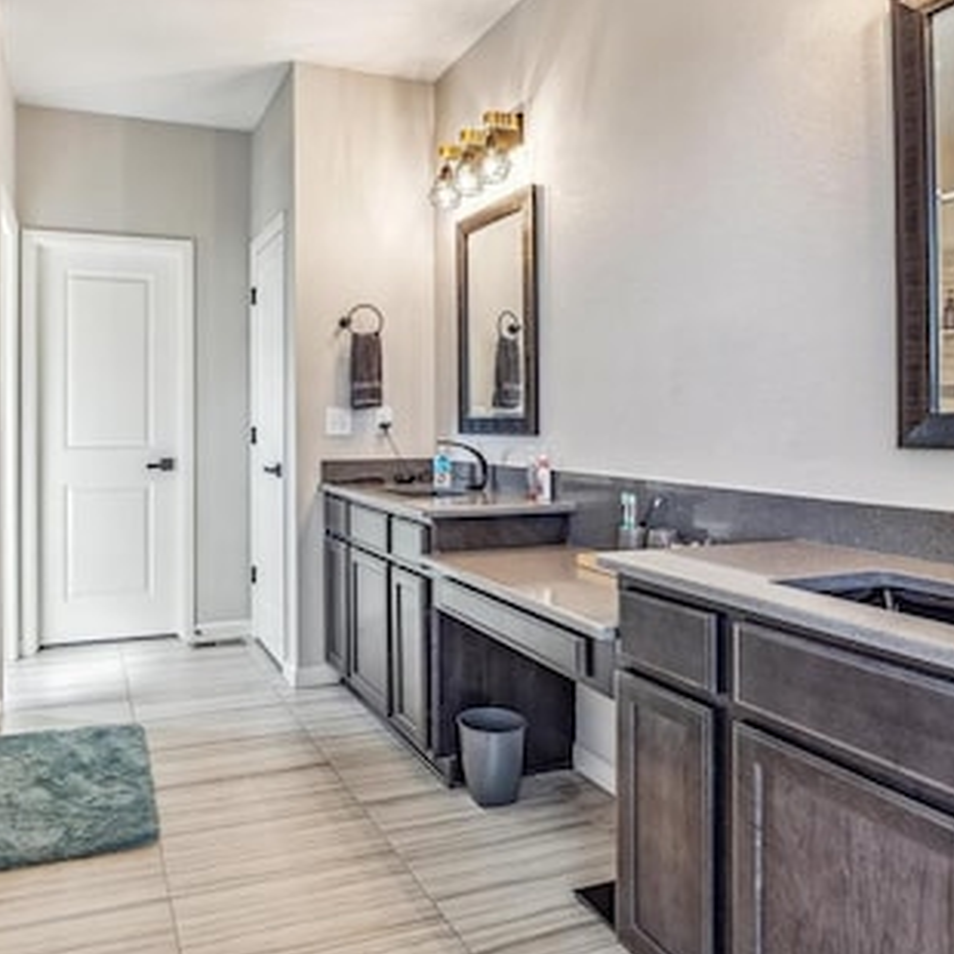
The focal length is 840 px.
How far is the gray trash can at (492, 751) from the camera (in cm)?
260.0
